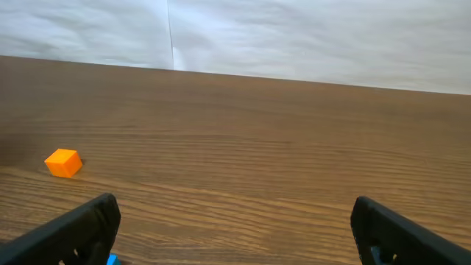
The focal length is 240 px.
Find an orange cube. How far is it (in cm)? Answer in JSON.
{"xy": [62, 162], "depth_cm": 30.6}
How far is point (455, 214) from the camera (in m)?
0.289
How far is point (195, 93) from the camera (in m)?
0.527
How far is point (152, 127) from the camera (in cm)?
41.8
